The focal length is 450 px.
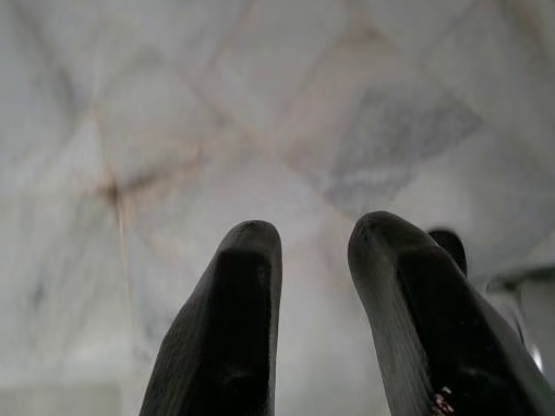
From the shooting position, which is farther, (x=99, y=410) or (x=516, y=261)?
(x=99, y=410)

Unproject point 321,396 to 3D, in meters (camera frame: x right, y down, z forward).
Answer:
(0.067, 0.290, 0.677)

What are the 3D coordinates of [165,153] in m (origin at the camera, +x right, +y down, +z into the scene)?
(-0.185, -0.091, 0.733)

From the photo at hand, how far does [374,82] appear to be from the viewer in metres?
0.686

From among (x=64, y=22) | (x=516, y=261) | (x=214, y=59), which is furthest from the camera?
(x=64, y=22)

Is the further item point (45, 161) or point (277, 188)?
point (45, 161)

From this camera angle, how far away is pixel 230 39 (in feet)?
2.402

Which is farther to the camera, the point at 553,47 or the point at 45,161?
the point at 45,161

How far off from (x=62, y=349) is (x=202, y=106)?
47.1cm

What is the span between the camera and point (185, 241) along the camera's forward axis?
720 mm

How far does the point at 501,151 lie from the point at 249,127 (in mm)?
387

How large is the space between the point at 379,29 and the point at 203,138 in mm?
330

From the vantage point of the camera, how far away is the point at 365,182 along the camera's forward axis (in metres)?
0.682

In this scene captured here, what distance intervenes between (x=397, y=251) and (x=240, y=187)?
2.095ft

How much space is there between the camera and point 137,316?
28.72 inches

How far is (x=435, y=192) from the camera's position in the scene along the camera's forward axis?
666mm

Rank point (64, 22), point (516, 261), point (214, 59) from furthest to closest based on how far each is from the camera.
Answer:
point (64, 22)
point (214, 59)
point (516, 261)

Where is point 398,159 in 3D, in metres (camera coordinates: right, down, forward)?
(0.186, -0.074, 0.676)

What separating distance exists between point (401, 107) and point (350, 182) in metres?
0.140

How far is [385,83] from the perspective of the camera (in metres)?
0.684

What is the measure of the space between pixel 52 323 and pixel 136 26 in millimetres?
541

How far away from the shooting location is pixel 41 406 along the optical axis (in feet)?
2.481

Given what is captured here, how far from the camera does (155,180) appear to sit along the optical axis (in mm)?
733
